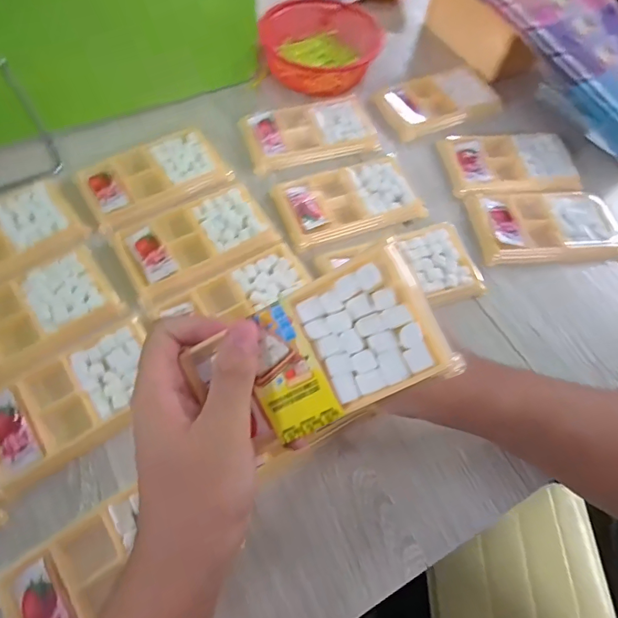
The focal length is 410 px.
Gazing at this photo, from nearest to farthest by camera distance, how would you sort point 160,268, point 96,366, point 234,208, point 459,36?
point 96,366, point 160,268, point 234,208, point 459,36

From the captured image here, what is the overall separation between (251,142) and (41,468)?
0.344 meters

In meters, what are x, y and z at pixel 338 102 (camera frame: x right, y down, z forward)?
(0.031, -0.226, 0.464)

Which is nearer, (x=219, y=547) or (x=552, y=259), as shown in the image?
(x=219, y=547)

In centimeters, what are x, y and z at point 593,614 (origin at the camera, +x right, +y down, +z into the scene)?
(25.5, 27.5, 36.8)

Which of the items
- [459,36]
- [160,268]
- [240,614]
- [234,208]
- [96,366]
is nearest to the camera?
[240,614]

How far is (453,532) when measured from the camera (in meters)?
0.283

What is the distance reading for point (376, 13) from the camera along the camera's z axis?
58.9 centimetres

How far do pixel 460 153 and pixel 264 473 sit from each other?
37.1 cm

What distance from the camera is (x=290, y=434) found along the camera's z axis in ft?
0.699

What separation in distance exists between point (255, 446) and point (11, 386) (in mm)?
204

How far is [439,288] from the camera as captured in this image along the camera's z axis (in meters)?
0.363

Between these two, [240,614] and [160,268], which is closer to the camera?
[240,614]

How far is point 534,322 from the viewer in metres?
0.363

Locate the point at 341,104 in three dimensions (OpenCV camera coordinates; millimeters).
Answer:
(35, -223, 463)

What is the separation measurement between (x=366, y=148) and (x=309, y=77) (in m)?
0.119

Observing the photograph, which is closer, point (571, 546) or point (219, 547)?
point (219, 547)

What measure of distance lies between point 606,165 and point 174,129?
0.469 meters

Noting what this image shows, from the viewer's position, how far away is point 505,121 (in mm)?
489

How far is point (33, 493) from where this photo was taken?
270 millimetres

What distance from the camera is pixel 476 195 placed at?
418 mm

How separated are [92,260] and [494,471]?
1.196ft

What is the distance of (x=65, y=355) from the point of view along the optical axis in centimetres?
30.9
